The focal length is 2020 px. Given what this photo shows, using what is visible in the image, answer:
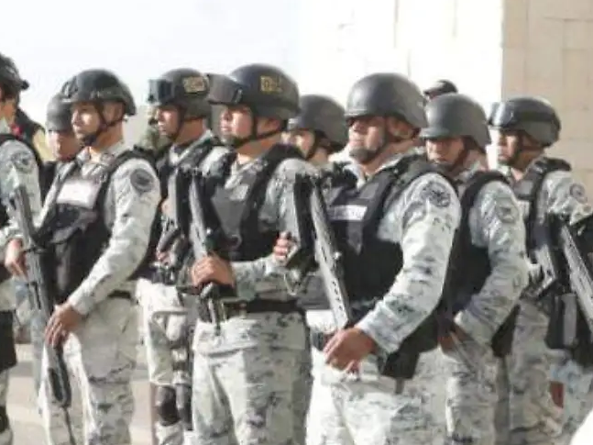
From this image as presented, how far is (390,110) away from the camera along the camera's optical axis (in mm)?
7218

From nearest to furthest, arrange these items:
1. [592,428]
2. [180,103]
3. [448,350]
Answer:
[592,428], [448,350], [180,103]

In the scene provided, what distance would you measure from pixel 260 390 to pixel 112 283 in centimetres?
80

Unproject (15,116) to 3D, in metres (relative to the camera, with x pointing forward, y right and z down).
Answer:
(9.56, -1.33, -0.50)

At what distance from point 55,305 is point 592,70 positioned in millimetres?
7951

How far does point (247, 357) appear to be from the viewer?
25.0 feet

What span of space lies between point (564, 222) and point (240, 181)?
6.19ft

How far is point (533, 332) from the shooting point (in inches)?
381

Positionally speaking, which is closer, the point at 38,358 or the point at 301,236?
the point at 301,236

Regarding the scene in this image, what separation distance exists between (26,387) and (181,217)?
21.5 ft

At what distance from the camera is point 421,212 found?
6.90 meters

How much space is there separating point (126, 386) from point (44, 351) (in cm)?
49

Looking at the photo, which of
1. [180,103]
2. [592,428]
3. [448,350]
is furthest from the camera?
[180,103]

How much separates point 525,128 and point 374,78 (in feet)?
9.24

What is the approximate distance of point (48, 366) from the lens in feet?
26.8

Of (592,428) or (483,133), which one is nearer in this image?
(592,428)

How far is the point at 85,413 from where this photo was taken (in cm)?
823

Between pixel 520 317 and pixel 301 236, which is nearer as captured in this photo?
pixel 301 236

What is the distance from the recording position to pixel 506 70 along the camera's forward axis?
15.1m

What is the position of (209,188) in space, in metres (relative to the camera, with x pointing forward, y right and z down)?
(7.80, -0.34, -0.13)

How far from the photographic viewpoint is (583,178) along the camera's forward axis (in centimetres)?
1524

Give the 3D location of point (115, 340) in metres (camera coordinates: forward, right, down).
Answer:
(8.17, -0.73, 0.48)

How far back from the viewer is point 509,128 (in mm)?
10020
